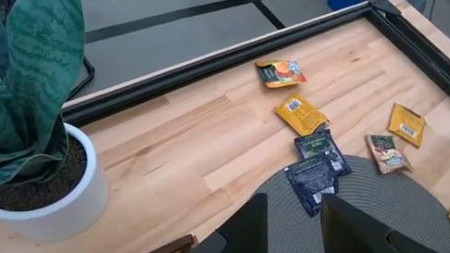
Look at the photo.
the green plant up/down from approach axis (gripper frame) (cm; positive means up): +5.1
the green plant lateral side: left
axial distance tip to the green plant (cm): 10.5
